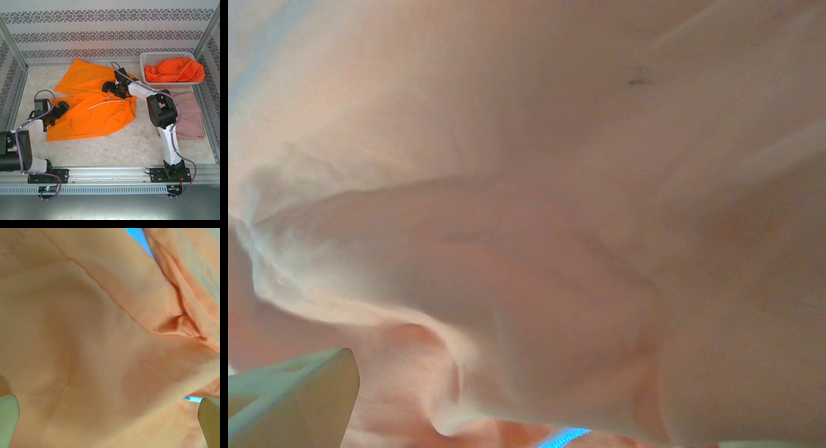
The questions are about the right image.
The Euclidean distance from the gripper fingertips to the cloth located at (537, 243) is 3.8 centimeters.
